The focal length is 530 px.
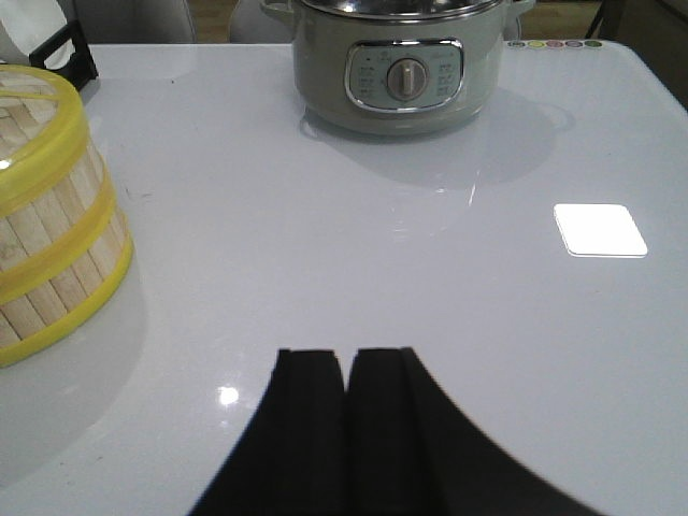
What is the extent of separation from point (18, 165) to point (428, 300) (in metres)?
0.30

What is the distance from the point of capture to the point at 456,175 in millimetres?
552

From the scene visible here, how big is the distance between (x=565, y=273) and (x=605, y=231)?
7.5 centimetres

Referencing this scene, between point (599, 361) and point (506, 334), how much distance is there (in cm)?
6.4

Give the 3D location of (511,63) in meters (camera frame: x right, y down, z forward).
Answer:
(0.241, -0.257, 0.753)

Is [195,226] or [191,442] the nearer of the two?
[191,442]

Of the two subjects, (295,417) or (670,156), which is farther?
(670,156)

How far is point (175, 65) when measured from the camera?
2.563ft

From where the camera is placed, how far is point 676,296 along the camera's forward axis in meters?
0.42

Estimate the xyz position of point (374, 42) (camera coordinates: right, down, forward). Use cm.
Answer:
(3.3, -19.8, 51.7)

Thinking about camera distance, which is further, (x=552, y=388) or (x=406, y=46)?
(x=406, y=46)

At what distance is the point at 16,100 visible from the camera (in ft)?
1.27

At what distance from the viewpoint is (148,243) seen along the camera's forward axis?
487mm

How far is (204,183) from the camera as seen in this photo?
1.825ft

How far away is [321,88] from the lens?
0.58 m

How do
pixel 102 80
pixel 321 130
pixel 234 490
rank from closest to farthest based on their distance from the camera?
pixel 234 490, pixel 321 130, pixel 102 80

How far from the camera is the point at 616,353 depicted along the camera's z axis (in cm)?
38.4

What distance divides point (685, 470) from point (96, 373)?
39.0 centimetres

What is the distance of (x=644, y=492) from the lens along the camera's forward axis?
1.019ft

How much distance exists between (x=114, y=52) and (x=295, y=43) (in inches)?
14.89

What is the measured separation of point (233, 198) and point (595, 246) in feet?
1.12

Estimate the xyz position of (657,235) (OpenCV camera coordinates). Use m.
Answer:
(0.282, -0.009, 0.476)

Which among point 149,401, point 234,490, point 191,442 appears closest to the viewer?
point 234,490
